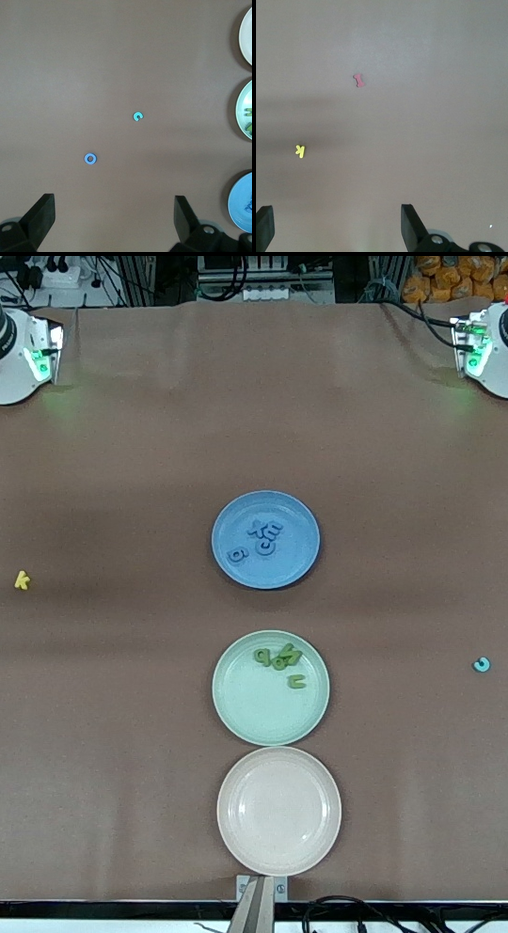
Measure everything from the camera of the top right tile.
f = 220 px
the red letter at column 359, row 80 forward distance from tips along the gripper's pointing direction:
0.40 m
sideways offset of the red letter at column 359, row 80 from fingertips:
0.03 m to the right
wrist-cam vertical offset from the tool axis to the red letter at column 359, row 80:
0.14 m up
